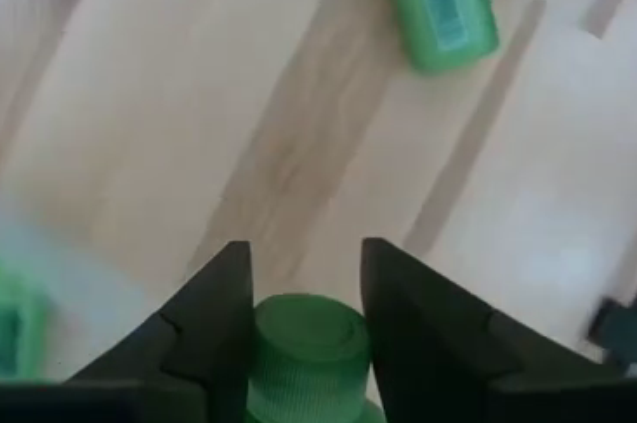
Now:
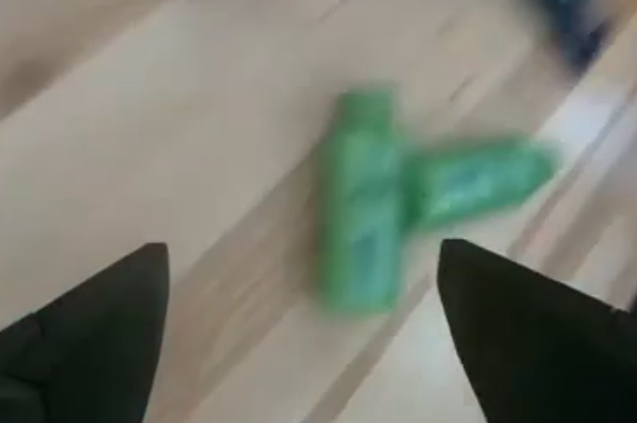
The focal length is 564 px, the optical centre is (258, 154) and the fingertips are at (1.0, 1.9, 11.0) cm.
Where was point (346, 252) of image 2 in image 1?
[424, 7]
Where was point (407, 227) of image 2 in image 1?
out of view
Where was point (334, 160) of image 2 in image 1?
out of view
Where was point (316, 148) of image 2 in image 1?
out of view
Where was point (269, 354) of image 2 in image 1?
[386, 125]
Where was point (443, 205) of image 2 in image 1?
out of view
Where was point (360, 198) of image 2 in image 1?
out of view
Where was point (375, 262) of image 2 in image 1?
[460, 8]
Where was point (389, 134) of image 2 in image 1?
out of view
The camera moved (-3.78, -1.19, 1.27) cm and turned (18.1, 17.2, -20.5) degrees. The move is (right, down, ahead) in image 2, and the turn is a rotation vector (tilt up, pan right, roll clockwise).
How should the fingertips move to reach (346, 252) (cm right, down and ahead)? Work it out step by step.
Match in image 1: (424, 7)
Lens distortion: small
Corrected for the turn = (424, 7) rotated by (-18.1, -17.2, 20.5) degrees = (258, 222)
Disparity in x = 258 - 346 = -88 px
Pixels from centre = 258 - 258 = 0 px
Depth = (focal length · move right - pixels from centre · move ahead) / disparity = (564 · (-3.78) - 0 · 1.27) / (-88) = (-2131.92 - 0) / (-88) = -2131.92 / (-88) = 24.2 cm
Right of the camera = (x - centre x) · depth / focal length = (346 - 258) · 24.2 / 564 = 3.8 cm
Down from the camera = (y - centre y) · depth / focal length = (252 - 154) · 24.2 / 564 = 4.2 cm
Offset = (right, down, depth) - fingertips = (3.8, 4.2, 24.2) - (1.0, 1.9, 11.0) = (2.8, 2.3, 13.2) cm
If I closed now, would that point be between the fingertips? no
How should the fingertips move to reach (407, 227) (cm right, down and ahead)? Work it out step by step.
Match in image 1: out of view, so can't triangulate
Estimated depth ≈ 27.1 cm
Right of the camera = (x - centre x) · depth / focal length = (407 - 258) · 27.1 / 564 = 7.2 cm
Down from the camera = (y - centre y) · depth / focal length = (227 - 154) · 27.1 / 564 = 3.5 cm
Offset = (right, down, depth) - fingertips = (7.2, 3.5, 27.1) - (1.0, 1.9, 11.0) = (6.2, 1.6, 16.1) cm
If I closed now, would that point be between the fingertips? no
